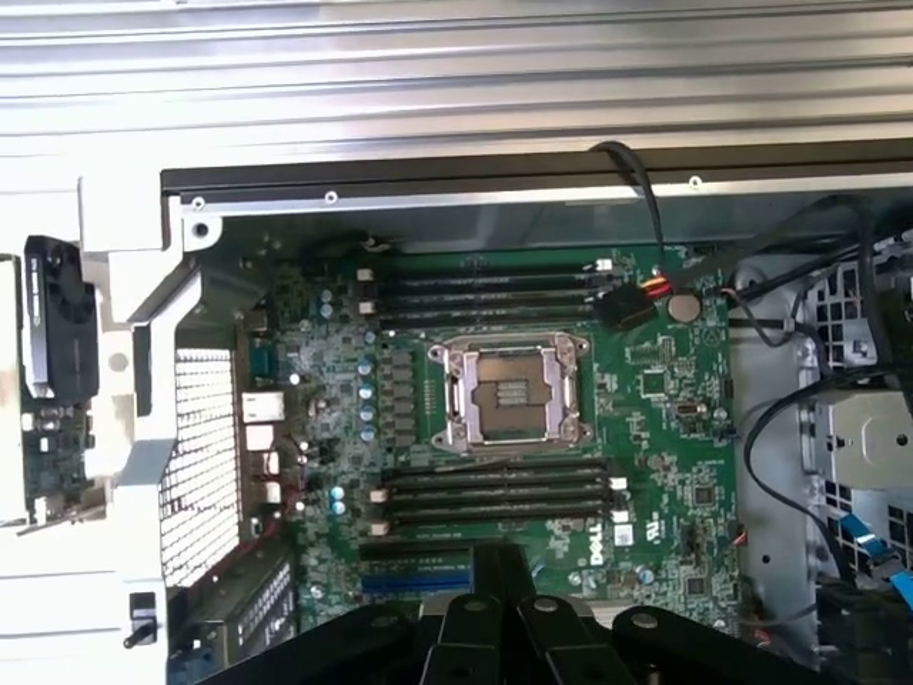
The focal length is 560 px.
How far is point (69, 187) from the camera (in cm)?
38.3
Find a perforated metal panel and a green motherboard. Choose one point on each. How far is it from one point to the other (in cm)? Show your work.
Perforated metal panel: pixel (200, 443), depth: about 27.7 cm
Green motherboard: pixel (655, 427), depth: about 36.1 cm
Gap across the image: about 25.5 cm
Depth gap = 36.1 - 27.7 = 8.4 cm
Total distance = sqrt(gap across the image^2 + depth gap^2) = sqrt(25.5^2 + 8.4^2) = 26.8 cm
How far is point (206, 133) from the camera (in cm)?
38.3
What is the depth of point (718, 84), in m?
0.38
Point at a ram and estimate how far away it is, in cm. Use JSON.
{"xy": [492, 497], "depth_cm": 35.8}
